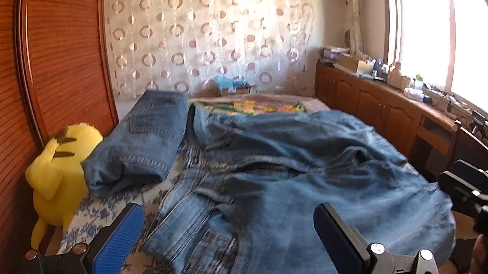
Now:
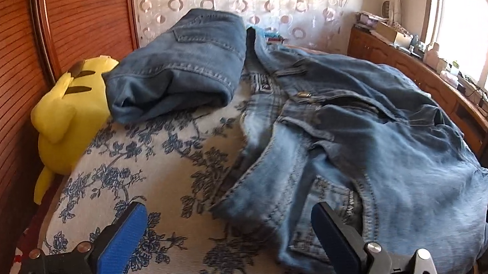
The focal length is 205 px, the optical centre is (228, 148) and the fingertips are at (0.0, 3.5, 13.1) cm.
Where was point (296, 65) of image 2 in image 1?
[223, 137]
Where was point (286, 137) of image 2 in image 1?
[193, 205]
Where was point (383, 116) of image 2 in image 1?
[293, 171]
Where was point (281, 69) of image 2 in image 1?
[209, 144]
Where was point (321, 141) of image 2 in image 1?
[220, 204]
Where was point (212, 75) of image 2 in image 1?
[150, 162]
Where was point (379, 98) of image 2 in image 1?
[295, 154]
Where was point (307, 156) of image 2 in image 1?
[208, 216]
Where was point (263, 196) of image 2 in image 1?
[166, 242]
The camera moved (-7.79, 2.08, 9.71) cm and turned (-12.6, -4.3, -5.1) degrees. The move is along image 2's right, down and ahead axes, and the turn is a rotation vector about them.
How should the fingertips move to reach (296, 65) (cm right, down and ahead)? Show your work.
Match in image 1: (223, 137)
Lens distortion: too large to triangulate
Depth by eye ≈ 27.6 cm
Right of the camera ≈ 10.3 cm
Down from the camera ≈ -12.5 cm
Offset = (right, down, depth) - fingertips = (10.3, -12.5, 27.6) - (0.0, 3.5, 13.1) = (10.3, -16.0, 14.5) cm
Between the fingers? no
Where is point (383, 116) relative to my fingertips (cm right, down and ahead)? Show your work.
Match in image 1: (293, 171)
Lens distortion: too large to triangulate
Depth by eye ≈ 20.4 cm
Right of the camera ≈ 19.9 cm
Down from the camera ≈ -4.1 cm
Offset = (right, down, depth) - fingertips = (19.9, -4.1, 20.4) - (0.0, 3.5, 13.1) = (19.9, -7.6, 7.3) cm
Between the fingers? no
